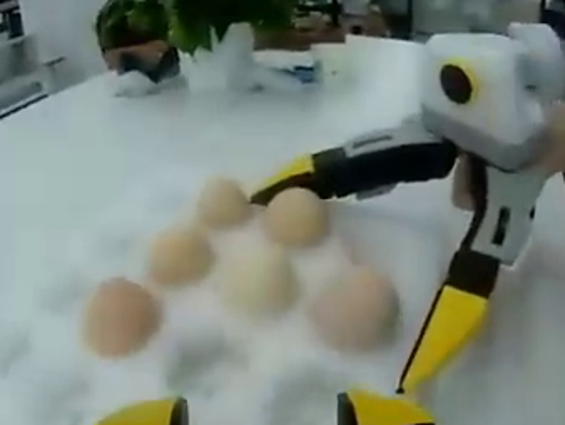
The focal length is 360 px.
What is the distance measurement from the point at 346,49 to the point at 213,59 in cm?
66.3

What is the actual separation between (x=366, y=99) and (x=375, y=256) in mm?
440

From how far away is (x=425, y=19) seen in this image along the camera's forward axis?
4582mm

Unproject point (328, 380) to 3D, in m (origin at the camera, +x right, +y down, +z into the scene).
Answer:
(0.021, 0.071, 0.138)

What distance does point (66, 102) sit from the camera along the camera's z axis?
0.709 meters

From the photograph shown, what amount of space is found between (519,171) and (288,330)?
147mm

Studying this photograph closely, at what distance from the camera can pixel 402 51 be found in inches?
44.51

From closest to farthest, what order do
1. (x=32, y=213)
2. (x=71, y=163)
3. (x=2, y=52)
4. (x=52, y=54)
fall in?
(x=32, y=213) < (x=71, y=163) < (x=2, y=52) < (x=52, y=54)

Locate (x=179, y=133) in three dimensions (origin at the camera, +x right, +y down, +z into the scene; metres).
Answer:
(-0.139, -0.110, 0.461)

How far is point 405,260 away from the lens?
0.648 feet

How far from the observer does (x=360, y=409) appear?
9.2 centimetres

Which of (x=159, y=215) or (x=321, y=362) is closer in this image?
(x=321, y=362)

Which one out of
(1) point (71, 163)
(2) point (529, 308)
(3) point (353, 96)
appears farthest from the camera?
(3) point (353, 96)

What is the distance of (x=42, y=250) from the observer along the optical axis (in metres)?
0.258

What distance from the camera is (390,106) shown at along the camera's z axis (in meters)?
0.546

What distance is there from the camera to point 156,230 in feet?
0.740

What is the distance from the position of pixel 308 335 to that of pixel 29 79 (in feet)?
9.255

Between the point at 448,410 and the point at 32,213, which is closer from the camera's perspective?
the point at 448,410

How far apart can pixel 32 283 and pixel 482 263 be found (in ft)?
0.829

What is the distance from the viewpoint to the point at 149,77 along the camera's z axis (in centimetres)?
66.3

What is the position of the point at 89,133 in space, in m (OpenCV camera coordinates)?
(-0.307, -0.132, 0.500)

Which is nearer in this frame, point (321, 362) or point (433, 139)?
point (321, 362)
